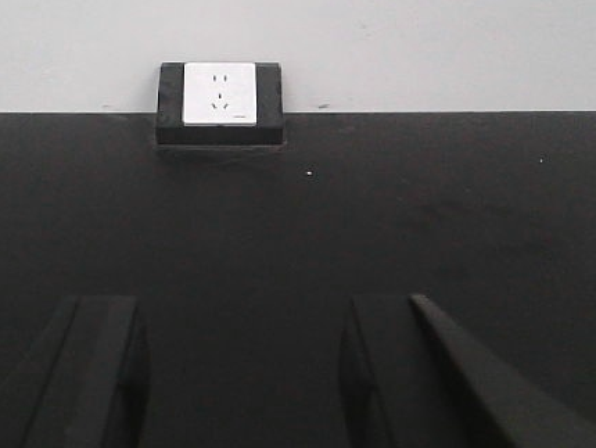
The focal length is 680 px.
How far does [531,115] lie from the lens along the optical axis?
87.5cm

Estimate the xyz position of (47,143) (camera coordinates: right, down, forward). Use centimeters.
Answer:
(-28.8, -9.2, 76.7)

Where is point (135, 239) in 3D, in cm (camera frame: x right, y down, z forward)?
(-15.0, 1.5, 62.5)

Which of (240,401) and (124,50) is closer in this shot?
(240,401)

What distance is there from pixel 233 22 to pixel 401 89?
0.23m

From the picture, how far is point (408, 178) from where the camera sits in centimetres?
73.8

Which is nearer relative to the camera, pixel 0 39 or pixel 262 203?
pixel 262 203

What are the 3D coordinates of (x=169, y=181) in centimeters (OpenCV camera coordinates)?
(-13.5, -4.5, 71.1)

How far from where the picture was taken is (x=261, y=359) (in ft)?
1.68

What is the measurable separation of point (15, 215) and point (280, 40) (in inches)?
14.44

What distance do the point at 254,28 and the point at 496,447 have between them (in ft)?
2.50

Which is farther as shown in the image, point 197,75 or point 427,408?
point 197,75

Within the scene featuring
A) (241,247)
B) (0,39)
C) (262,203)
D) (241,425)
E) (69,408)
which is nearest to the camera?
(69,408)

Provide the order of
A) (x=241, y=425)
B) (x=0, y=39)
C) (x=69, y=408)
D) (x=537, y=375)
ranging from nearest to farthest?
1. (x=69, y=408)
2. (x=241, y=425)
3. (x=537, y=375)
4. (x=0, y=39)

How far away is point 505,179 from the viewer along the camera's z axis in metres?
0.74

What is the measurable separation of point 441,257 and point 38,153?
449 millimetres

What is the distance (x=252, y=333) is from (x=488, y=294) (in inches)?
7.86

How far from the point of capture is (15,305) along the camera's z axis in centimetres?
54.4

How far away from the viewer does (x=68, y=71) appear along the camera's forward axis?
80.5 cm

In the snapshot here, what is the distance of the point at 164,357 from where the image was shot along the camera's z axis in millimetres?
508

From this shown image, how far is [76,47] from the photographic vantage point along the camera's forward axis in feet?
2.59

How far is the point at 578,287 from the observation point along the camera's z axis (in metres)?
0.60

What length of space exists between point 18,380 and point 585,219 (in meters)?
0.67
